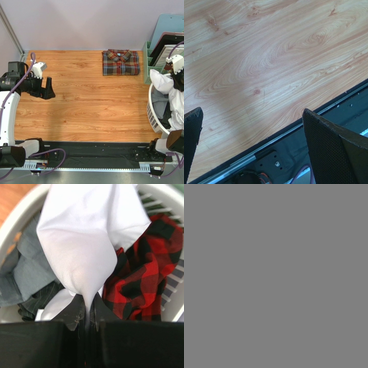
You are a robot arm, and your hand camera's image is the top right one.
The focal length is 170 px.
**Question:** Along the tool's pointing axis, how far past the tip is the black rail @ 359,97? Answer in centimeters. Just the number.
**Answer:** 21.1

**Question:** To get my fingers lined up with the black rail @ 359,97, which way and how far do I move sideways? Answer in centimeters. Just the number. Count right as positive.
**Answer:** +29.6

